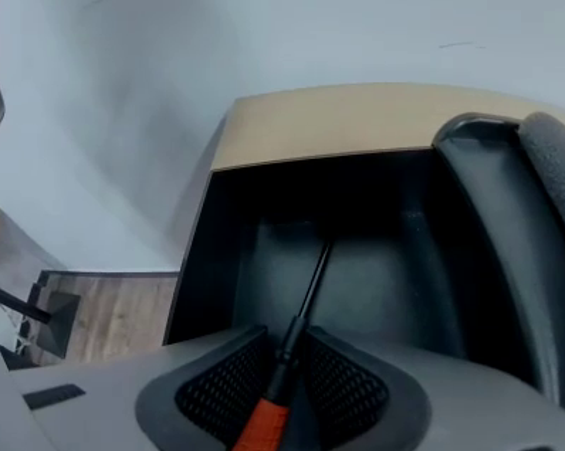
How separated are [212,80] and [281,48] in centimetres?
12.9

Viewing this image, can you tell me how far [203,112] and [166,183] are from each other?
24.4 cm

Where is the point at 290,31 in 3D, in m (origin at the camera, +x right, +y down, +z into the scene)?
(0.008, -0.283, 0.247)

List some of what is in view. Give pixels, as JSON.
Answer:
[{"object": "screwdriver", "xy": [254, 450]}, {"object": "open drawer", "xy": [374, 263]}]

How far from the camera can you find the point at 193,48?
0.267 m

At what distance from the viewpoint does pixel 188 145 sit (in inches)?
16.85

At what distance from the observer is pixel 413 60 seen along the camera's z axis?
0.841 ft

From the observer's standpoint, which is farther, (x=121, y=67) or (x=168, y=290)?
(x=168, y=290)

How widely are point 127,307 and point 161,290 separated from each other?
0.276m

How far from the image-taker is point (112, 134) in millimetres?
394

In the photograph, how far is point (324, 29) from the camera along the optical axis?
0.786 ft

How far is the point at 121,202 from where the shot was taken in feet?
1.938

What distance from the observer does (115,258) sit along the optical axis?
96.4cm

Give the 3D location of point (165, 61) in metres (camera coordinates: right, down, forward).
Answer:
(-0.200, -0.271, 0.280)

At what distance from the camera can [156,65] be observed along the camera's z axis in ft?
0.936

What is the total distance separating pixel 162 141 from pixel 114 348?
1261mm

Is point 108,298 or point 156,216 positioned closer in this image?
point 156,216

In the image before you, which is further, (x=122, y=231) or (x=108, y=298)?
(x=108, y=298)
